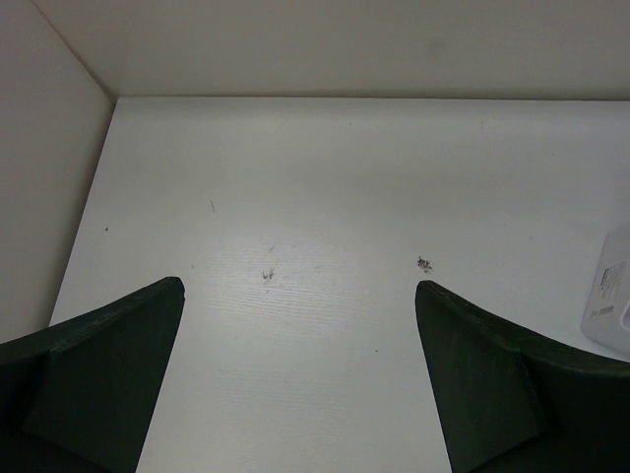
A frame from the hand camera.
| the container at x=615, y=305 observed depth | 15.3 in |
| the spot at x=602, y=286 observed depth | 16.9 in |
| the spot at x=627, y=262 observed depth | 15.9 in |
| the spot at x=323, y=408 observed depth | 17.1 in |
| the spot at x=585, y=228 observed depth | 18.9 in |
